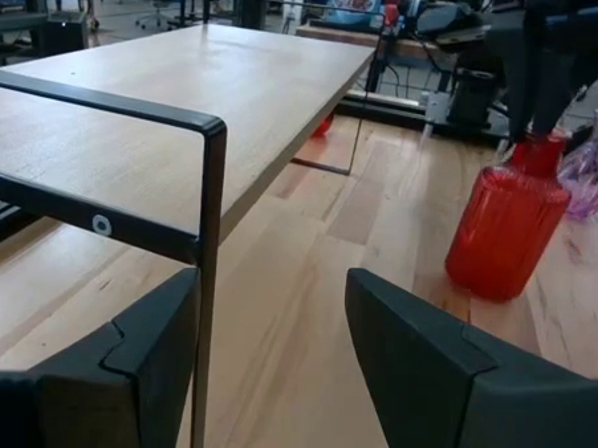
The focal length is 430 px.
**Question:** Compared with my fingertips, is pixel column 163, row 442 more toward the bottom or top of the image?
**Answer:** bottom

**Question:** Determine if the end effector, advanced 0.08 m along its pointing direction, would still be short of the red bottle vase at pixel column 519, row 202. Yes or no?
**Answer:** yes

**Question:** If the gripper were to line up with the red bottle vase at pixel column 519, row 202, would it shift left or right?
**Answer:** right

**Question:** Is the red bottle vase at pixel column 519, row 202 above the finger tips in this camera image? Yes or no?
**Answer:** yes

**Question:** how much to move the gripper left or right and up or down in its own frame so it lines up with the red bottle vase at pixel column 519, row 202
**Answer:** right: 0.178 m and down: 0.036 m

